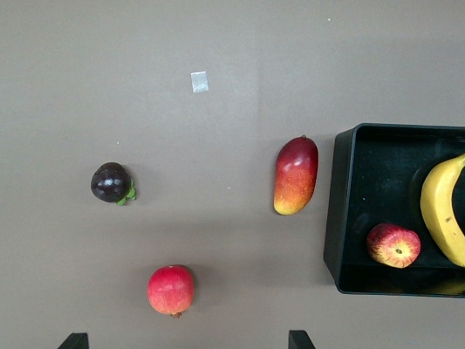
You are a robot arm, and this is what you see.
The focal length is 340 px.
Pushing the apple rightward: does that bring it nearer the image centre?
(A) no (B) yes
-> (A)
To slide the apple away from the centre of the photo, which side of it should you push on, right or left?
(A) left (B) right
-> (A)
